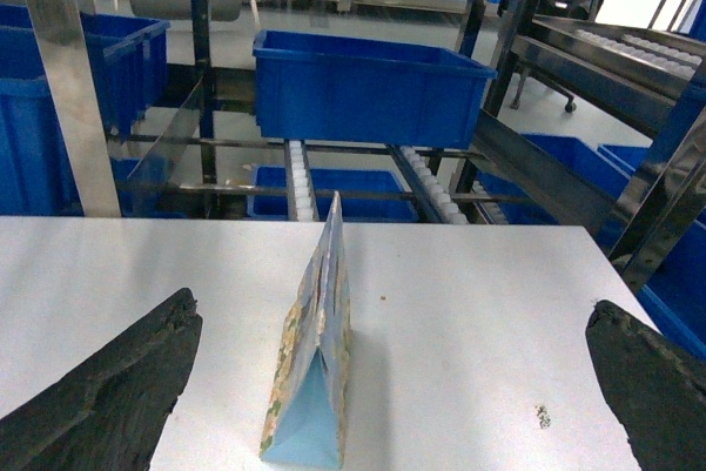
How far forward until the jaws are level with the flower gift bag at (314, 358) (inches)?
3.4 in
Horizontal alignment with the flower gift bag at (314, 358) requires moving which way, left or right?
left
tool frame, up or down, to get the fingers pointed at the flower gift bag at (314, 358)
down
